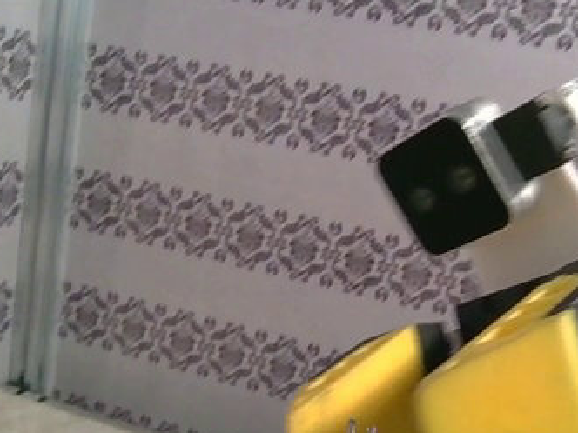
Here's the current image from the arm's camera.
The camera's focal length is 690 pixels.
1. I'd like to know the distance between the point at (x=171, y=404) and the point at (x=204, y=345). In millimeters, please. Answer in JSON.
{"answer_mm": 84}
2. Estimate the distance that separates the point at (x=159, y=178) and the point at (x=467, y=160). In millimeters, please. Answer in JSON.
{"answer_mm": 570}
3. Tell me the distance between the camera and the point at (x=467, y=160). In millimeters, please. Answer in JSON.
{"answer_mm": 215}
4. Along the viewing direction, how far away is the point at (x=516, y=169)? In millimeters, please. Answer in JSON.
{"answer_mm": 214}
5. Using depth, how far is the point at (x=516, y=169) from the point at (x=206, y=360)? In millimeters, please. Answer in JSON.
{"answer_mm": 592}
